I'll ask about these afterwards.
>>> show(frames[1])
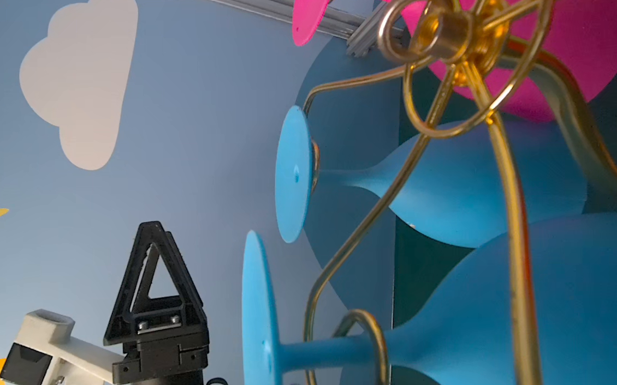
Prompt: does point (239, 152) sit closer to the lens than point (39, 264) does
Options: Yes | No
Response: No

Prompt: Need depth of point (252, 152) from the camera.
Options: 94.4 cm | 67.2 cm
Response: 67.2 cm

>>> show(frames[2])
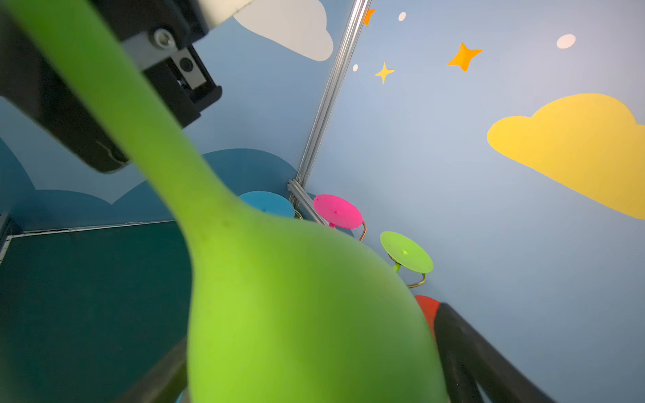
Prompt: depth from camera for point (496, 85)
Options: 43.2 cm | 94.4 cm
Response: 43.2 cm

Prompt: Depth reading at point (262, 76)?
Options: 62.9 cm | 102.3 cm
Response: 62.9 cm

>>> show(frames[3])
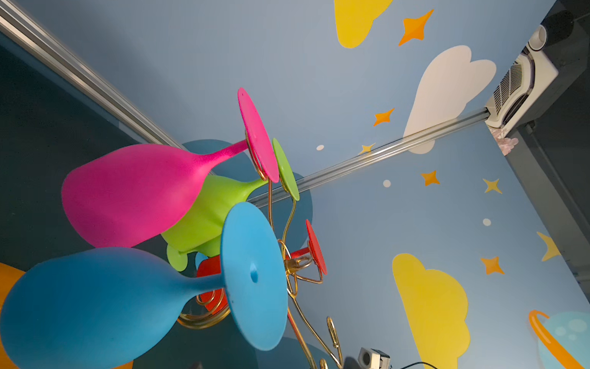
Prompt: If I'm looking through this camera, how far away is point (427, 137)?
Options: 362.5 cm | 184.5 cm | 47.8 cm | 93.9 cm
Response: 93.9 cm

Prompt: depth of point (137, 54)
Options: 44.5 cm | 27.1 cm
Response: 44.5 cm

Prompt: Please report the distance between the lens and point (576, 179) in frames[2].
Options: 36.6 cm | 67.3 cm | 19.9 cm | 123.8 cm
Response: 36.6 cm

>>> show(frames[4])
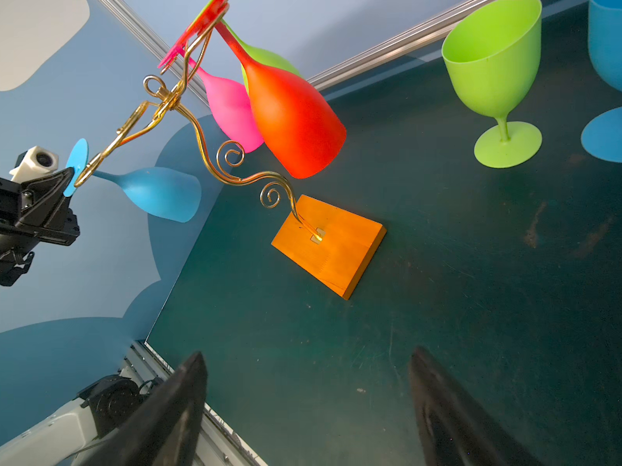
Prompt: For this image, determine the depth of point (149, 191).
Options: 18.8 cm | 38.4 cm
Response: 38.4 cm

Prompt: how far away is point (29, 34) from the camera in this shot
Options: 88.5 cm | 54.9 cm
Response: 54.9 cm

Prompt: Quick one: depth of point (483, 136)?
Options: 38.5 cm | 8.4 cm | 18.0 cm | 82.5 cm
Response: 38.5 cm

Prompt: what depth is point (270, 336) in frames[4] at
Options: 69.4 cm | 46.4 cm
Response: 46.4 cm

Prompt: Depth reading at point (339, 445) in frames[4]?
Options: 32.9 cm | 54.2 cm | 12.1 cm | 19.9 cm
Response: 32.9 cm

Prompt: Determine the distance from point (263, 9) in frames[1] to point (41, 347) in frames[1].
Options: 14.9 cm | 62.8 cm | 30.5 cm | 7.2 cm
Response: 62.8 cm

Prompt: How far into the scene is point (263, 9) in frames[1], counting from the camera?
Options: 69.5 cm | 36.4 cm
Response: 69.5 cm

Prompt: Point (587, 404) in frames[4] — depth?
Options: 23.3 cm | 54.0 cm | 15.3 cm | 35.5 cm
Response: 23.3 cm

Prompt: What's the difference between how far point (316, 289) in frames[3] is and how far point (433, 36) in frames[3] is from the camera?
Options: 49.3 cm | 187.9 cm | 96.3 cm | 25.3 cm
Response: 25.3 cm

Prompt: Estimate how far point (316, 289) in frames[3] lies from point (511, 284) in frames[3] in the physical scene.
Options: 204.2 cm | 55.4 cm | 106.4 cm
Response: 55.4 cm

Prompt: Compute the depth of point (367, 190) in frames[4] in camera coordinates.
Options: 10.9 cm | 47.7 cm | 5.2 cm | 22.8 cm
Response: 47.7 cm

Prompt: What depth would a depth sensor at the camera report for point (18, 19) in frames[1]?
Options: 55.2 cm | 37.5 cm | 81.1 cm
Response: 55.2 cm

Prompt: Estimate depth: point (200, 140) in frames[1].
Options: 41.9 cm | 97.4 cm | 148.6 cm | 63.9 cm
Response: 63.9 cm

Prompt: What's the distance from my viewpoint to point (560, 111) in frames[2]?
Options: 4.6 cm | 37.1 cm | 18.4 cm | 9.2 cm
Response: 37.1 cm

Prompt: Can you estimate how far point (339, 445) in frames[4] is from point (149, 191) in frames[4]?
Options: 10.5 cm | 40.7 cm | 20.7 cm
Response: 40.7 cm

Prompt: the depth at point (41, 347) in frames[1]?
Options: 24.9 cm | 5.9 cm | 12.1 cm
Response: 24.9 cm

